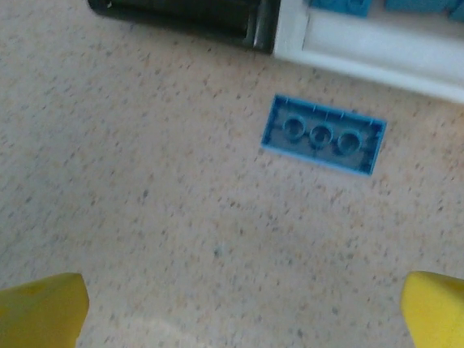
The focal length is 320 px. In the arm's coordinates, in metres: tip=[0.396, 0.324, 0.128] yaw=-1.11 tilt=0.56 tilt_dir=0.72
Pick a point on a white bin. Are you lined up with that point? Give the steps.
White bin: at (383, 50)
Spot straight below the gripper: (270, 238)
Error right in the image ≈ 0.061 m
Error up in the image ≈ 0.099 m
Image right, in the arm's axes = (cos(yaw), sin(yaw)) = (cos(-1.11), sin(-1.11)) = (0.445, -0.896)
Image up, in the arm's axes = (-sin(yaw), cos(yaw)) = (0.896, 0.445)
Move = error right * image right + error up * image up = 0.061 * (0.445, -0.896) + 0.099 * (0.896, 0.445) = (0.116, -0.011) m
New position = tip + move = (0.396, 0.324) + (0.116, -0.011) = (0.512, 0.313) m
Distance to move = sqrt(0.116^2 + (-0.011)^2) = 0.117 m
Lined up (within 0.02 m)? 0.117 >= 0.02, so no
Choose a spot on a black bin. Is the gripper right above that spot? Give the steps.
Black bin: at (180, 10)
Spot straight below the gripper: (270, 238)
Error right in the image ≈ -0.046 m
Error up in the image ≈ 0.133 m
Image right, in the arm's axes = (cos(yaw), sin(yaw)) = (cos(-1.11), sin(-1.11)) = (0.445, -0.896)
Image up, in the arm's axes = (-sin(yaw), cos(yaw)) = (0.896, 0.445)
Move = error right * image right + error up * image up = -0.046 * (0.445, -0.896) + 0.133 * (0.896, 0.445) = (0.099, 0.100) m
New position = tip + move = (0.396, 0.324) + (0.099, 0.100) = (0.495, 0.424) m
Distance to move = sqrt(0.099^2 + 0.100^2) = 0.141 m
Lined up (within 0.02 m)? 0.141 >= 0.02, so no
